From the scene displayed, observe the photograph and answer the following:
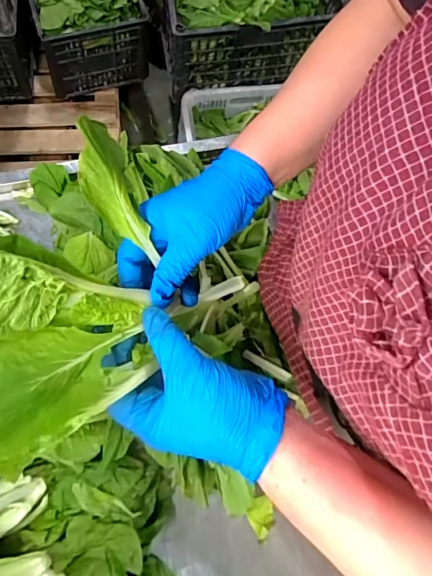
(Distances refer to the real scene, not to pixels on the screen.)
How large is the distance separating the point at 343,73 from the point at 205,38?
806 mm

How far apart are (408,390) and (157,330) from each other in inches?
6.39

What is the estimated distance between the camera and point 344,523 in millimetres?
301

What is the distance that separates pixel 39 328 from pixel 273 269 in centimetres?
23.1

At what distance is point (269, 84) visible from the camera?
1209 mm

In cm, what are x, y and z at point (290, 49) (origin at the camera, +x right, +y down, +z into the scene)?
(20.8, -65.1, 110.7)

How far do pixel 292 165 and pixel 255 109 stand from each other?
99.0 centimetres

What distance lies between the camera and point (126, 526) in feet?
1.39

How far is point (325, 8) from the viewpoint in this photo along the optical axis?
1098 mm

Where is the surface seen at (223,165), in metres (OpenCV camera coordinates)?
(0.006, -0.104, 0.358)

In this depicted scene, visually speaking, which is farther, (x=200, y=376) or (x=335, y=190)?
(x=200, y=376)

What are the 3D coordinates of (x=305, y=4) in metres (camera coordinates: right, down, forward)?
(0.262, -0.800, 1.121)

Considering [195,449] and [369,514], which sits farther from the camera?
[195,449]

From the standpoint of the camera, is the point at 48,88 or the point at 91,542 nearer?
the point at 91,542

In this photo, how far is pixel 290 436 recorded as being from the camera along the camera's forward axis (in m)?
0.32

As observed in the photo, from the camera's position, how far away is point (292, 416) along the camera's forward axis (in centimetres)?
34.0

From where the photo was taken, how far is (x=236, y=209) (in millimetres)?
356

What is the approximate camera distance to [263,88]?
3.985 feet

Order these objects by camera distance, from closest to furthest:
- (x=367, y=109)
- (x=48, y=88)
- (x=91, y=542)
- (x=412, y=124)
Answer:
(x=412, y=124) → (x=367, y=109) → (x=91, y=542) → (x=48, y=88)

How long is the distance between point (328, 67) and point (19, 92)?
1284mm

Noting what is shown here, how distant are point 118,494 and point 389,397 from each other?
0.890ft

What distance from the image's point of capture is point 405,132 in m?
0.23

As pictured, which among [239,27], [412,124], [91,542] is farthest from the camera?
[239,27]
